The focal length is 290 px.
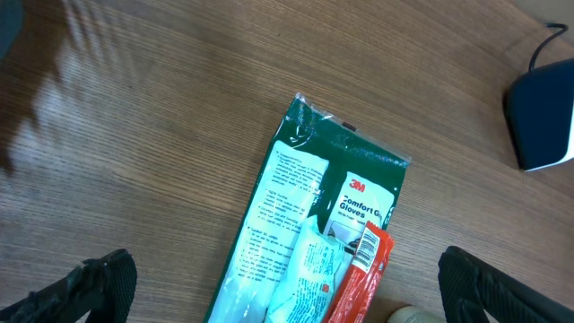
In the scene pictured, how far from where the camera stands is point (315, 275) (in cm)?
21.8

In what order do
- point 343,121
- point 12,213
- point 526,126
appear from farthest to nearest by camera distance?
1. point 526,126
2. point 343,121
3. point 12,213

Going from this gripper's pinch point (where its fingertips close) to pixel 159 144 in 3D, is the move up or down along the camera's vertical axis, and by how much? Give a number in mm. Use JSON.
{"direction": "up", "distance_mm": 48}

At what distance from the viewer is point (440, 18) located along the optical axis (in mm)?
355

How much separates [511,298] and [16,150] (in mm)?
279

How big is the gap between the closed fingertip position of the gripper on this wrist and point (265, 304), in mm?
153

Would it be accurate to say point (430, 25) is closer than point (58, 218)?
No

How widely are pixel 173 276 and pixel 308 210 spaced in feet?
0.388

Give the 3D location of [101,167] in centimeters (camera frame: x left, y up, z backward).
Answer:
(14.0, -0.4, -21.7)

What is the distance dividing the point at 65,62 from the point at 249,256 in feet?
0.670

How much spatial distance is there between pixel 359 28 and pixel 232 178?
21.2 cm

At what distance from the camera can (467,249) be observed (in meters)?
0.322

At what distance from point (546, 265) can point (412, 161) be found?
0.235 m

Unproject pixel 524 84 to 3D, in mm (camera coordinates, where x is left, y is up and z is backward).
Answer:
(-276, 91, -338)

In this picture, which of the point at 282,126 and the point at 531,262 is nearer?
the point at 282,126

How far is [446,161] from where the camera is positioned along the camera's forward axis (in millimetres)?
328

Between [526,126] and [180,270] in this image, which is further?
[526,126]

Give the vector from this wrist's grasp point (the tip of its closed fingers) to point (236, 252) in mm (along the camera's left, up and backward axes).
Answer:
(40, -37, -131)

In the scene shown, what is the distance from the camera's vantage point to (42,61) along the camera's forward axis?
214 mm

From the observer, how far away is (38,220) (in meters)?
0.200

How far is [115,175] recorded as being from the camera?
0.219 metres

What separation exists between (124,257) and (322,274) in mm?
162

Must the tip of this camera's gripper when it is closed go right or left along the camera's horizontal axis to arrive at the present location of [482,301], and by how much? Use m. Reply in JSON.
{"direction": "right", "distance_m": 0.050}

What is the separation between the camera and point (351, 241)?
0.841ft

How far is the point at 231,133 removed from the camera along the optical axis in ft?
0.829

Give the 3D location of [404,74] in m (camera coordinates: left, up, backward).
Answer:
(-0.129, 0.098, -0.324)

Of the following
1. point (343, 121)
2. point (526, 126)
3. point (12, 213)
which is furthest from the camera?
point (526, 126)
